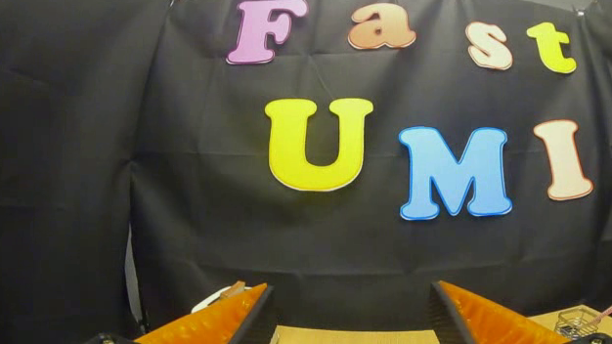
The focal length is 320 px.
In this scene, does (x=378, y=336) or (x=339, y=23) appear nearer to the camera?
(x=378, y=336)

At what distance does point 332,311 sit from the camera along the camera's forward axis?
77.6 cm

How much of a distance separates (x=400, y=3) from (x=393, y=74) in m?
0.362

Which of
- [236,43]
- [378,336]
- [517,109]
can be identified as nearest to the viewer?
[378,336]

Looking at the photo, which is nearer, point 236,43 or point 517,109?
point 517,109

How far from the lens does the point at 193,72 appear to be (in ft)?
3.177

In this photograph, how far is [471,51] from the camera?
873 mm

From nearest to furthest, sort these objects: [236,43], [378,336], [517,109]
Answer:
[378,336], [517,109], [236,43]

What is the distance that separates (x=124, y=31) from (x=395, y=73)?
906 mm

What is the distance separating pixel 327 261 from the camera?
0.809 m

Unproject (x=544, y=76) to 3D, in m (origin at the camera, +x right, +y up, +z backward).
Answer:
(0.788, 0.371, -0.815)

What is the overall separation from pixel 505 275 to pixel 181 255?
933 millimetres

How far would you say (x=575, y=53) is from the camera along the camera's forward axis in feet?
2.644

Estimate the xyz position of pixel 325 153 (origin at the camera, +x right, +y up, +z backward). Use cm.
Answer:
(5.1, 5.7, -87.9)

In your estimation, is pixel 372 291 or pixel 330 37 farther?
pixel 330 37

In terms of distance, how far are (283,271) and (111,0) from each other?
3.598ft

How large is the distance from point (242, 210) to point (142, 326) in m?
0.597

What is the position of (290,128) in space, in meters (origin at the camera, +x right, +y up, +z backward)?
(-0.045, 0.140, -0.896)

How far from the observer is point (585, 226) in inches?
27.72

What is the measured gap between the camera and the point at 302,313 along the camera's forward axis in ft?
2.579

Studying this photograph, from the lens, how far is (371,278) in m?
0.785

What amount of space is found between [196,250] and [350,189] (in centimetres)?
48.3

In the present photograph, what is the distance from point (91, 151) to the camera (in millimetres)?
751
